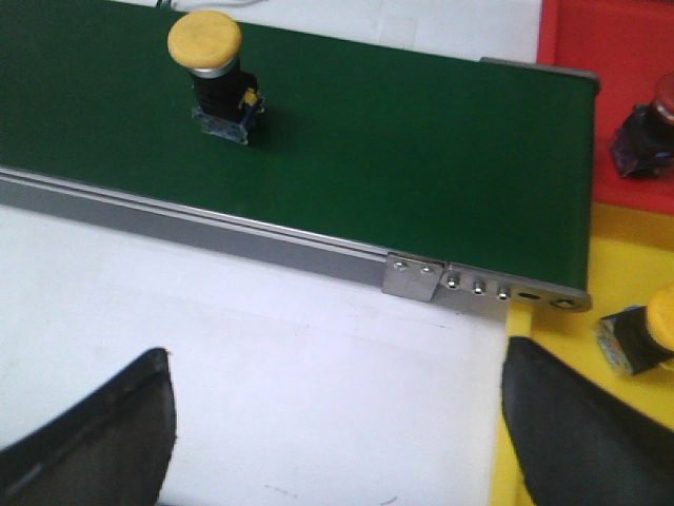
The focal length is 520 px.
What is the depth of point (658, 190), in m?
0.376
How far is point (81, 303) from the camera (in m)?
0.361
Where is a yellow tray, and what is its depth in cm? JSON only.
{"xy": [574, 352], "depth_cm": 33.5}
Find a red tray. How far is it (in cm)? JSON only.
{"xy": [622, 62], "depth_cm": 42.7}
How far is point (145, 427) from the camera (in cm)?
9.7
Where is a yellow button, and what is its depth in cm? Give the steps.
Position in the image: (645, 335)
Endpoints: (632, 307), (660, 364)
Apparent size = sqrt((660 - 632)^2 + (364 - 307)^2) = 64 px
Actual size: about 3.5 cm
Distance = focal length * actual size / apparent size = 520 * 3.5 / 64 = 28.4 cm
